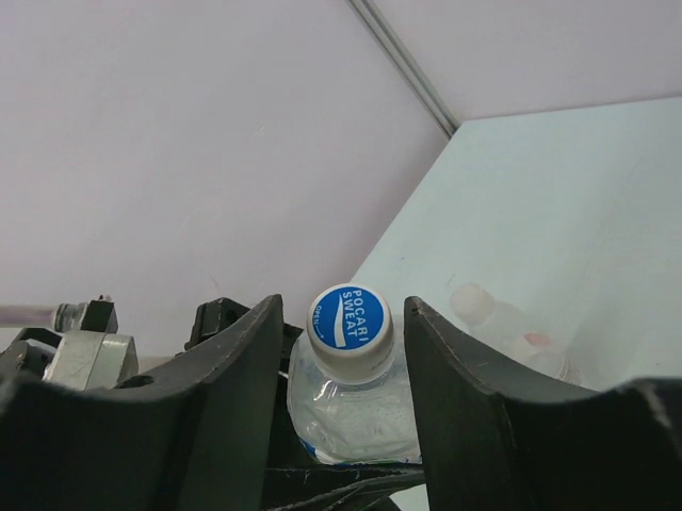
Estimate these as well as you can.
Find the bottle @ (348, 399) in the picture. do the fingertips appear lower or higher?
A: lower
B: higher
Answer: B
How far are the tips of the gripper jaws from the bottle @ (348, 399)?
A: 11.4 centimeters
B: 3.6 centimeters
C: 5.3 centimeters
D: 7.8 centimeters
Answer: C
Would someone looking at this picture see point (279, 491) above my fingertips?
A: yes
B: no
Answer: B
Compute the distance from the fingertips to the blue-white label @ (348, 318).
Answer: 0.8 centimeters
